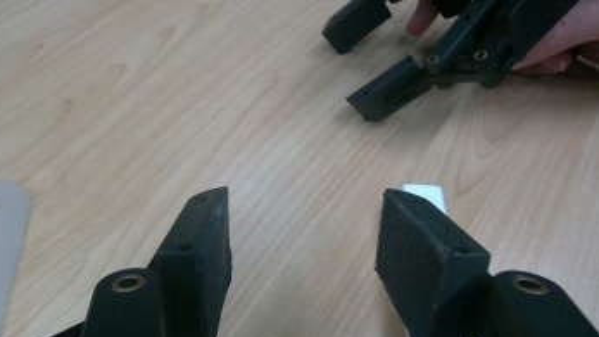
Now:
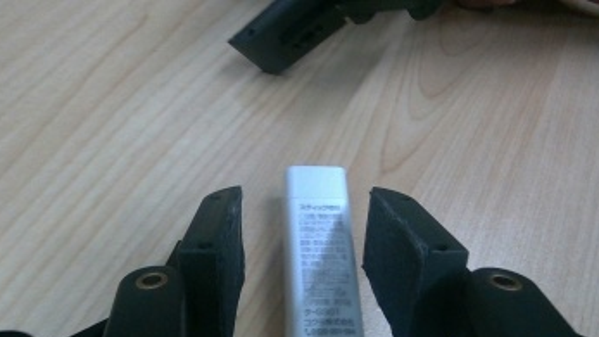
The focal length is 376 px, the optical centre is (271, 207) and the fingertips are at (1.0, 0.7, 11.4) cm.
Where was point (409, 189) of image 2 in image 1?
[478, 206]
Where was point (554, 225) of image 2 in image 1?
[593, 237]
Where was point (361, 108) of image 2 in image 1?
[439, 147]
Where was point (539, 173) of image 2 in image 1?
[580, 199]
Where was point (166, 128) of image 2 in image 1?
[300, 156]
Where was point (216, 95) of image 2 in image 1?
[333, 135]
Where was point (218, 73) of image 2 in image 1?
[332, 119]
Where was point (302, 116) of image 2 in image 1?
[396, 152]
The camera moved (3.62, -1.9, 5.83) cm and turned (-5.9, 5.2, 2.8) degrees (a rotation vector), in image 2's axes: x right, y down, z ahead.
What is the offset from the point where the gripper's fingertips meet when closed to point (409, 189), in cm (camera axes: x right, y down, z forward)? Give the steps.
In image 1: (478, 206)
Lens distortion: small
Corrected for the turn = (478, 206) rotated by (5.9, -5.2, -2.8) degrees = (436, 159)
Disparity in y = 159 − 189 = -30 px
Pixels from centre = 159 − 207 = -48 px
Depth = (focal length × move down − pixels from centre × move ahead) / disparity = (376 × (-1.9) − (-48) × 5.83) / (-30) = (-714.4 − (-279.84)) / (-30) = -434.56 / (-30) = 14.5 cm
Right of the camera = (x − centre x) × depth / focal length = (409 − 271) × 14.5 / 376 = 5.3 cm
Down from the camera = (y − centre y) × depth / focal length = (189 − 207) × 14.5 / 376 = -0.7 cm
Offset = (right, down, depth) − fingertips = (5.3, -0.7, 14.5) − (1.0, 0.7, 11.4) = (4.3, -1.4, 3.1) cm
Between the fingers? no
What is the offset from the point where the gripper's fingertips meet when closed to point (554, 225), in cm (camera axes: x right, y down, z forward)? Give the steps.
In image 1: (593, 237)
Lens distortion: small
Corrected for the turn = (593, 237) rotated by (5.9, -5.2, -2.8) degrees = (538, 184)
Disparity in y = 184 − 225 = -41 px
Pixels from centre = 184 − 207 = -23 px
Depth = (focal length × move down − pixels from centre × move ahead) / disparity = (376 × (-1.9) − (-23) × 5.83) / (-41) = (-714.4 − (-134.09)) / (-41) = -580.31 / (-41) = 14.2 cm
Right of the camera ≈ 10.9 cm
Down from the camera ≈ 0.7 cm
Offset = (right, down, depth) − fingertips = (10.9, 0.7, 14.2) − (1.0, 0.7, 11.4) = (9.9, 0.0, 2.8) cm
Between the fingers? no
